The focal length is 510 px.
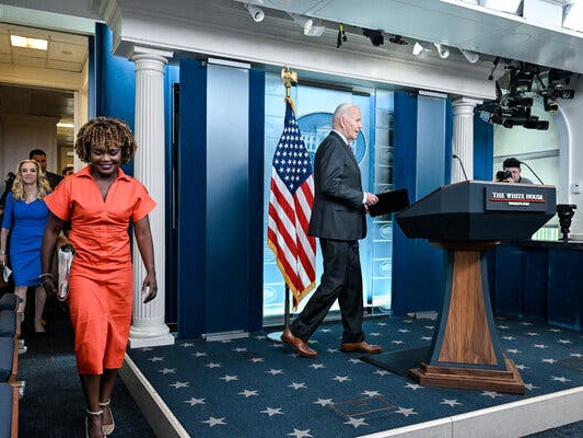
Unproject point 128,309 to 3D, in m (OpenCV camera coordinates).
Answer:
(-0.71, 0.40, 2.26)

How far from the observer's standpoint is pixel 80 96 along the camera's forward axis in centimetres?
679

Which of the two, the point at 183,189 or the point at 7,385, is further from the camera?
the point at 183,189

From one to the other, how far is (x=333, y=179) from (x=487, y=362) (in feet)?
4.62

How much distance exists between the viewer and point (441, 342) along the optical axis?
2.81m

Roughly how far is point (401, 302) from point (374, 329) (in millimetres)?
677

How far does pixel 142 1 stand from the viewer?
3745mm

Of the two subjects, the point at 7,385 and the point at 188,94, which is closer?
the point at 7,385

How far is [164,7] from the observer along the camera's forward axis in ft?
12.5

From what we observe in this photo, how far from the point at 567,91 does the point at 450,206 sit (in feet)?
13.8

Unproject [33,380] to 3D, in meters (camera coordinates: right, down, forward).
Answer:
(-1.60, 1.00, 3.21)

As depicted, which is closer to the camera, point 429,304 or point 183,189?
point 183,189

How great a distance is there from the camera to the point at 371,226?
5.02m

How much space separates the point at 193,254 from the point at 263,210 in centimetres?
71

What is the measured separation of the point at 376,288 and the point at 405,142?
1.45m

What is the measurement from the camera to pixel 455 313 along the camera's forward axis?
9.14 feet

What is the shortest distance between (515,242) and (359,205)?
247 centimetres

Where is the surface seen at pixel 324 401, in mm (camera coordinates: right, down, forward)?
(170, 940, 2639)

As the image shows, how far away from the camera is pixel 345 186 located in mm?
3287

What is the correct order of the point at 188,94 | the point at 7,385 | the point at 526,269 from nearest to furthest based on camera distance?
the point at 7,385 < the point at 188,94 < the point at 526,269

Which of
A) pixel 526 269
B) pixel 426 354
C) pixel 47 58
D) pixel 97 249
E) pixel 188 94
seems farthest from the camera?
pixel 47 58

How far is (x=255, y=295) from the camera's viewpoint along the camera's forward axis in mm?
4321

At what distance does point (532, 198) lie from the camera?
265 centimetres
